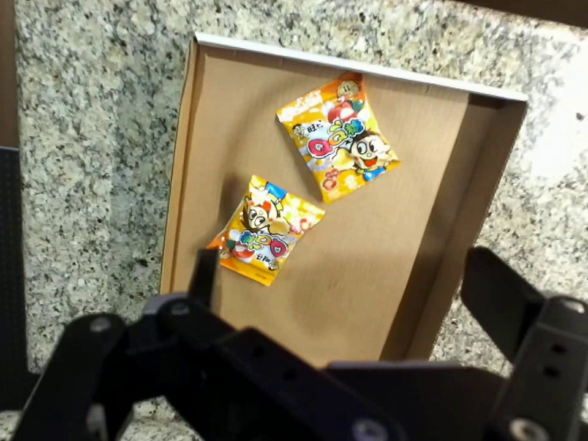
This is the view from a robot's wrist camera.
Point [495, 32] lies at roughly 0.457 metres from the camera.
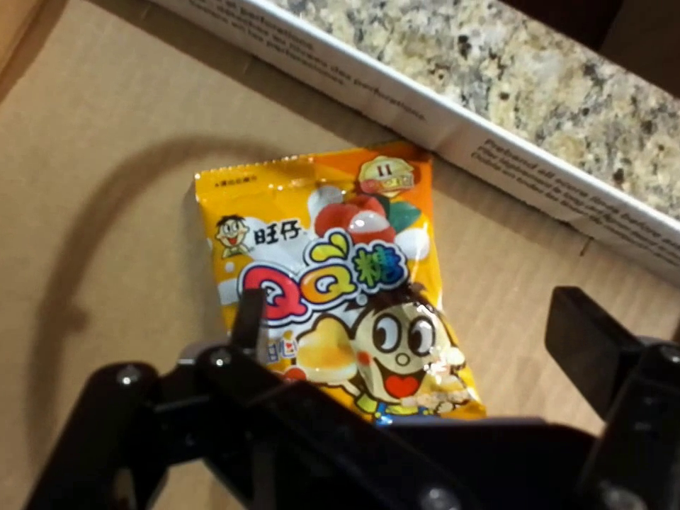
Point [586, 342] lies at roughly 0.142 metres from the camera.
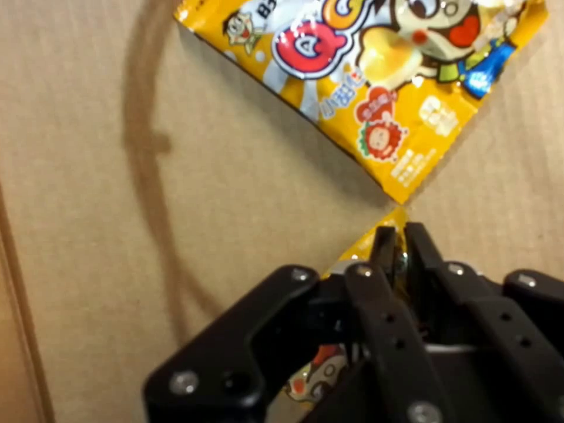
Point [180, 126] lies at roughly 0.173 metres from the camera.
